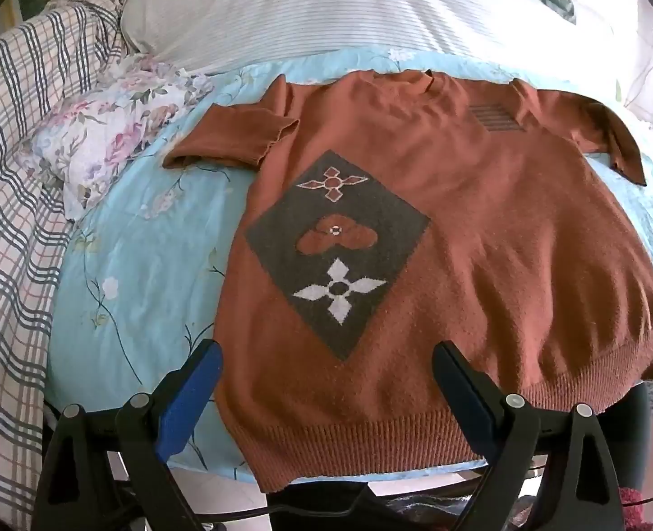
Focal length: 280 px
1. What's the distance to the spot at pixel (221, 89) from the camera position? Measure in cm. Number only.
46.7
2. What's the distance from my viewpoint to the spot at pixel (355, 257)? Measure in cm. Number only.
22.6
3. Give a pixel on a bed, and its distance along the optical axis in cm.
(143, 277), 25.1 centimeters
